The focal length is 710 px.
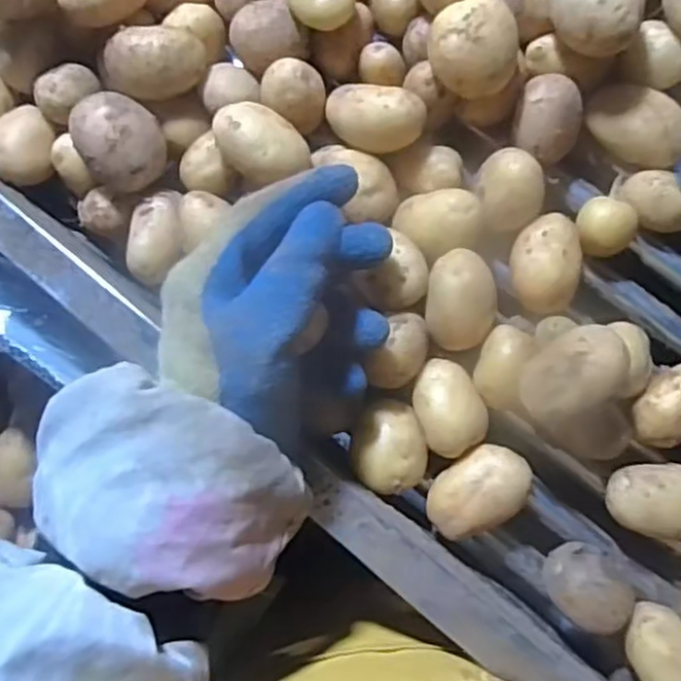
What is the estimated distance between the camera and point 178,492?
0.284 metres

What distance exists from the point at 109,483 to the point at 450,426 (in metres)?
0.176

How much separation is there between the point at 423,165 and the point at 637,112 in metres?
0.118

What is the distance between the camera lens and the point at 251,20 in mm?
396

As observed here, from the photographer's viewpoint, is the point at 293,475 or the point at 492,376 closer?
the point at 293,475

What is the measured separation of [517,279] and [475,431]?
8.5 cm

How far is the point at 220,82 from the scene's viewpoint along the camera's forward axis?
15.92 inches

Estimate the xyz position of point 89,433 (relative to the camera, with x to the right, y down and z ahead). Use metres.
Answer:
(-0.104, 0.038, 0.294)

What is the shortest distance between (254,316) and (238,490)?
72mm

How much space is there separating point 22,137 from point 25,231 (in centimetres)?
6.4

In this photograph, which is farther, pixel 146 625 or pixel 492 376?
pixel 492 376

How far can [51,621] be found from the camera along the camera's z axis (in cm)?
26.8

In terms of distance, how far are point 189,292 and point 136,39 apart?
0.167 m

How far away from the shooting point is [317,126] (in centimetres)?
41.5

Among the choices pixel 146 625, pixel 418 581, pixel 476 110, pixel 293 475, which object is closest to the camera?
pixel 146 625

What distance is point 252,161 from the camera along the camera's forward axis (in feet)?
1.233

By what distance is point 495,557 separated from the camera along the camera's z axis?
1.318ft

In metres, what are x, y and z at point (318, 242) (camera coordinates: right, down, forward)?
(-0.010, -0.043, 0.313)

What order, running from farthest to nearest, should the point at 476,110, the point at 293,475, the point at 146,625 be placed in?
1. the point at 476,110
2. the point at 293,475
3. the point at 146,625

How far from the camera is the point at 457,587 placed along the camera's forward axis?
35.4 cm

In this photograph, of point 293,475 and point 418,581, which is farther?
point 418,581

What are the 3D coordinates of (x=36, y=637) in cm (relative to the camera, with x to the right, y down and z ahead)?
(-11.3, 11.0, 26.4)

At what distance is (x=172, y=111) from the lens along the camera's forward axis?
0.413 metres
